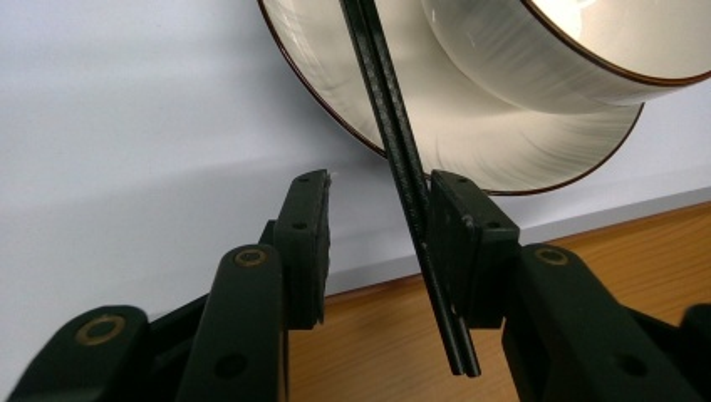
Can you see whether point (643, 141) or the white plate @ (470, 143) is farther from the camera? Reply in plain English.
The more distant is point (643, 141).

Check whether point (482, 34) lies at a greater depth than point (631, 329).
Yes

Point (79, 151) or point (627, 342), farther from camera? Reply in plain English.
It's point (79, 151).

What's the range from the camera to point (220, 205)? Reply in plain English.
0.128m.

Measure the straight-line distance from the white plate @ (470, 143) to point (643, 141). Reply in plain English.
Close to 0.112m.

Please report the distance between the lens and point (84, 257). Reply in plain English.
Approximately 0.113m.

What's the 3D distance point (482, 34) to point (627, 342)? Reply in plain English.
Roughly 0.091m.

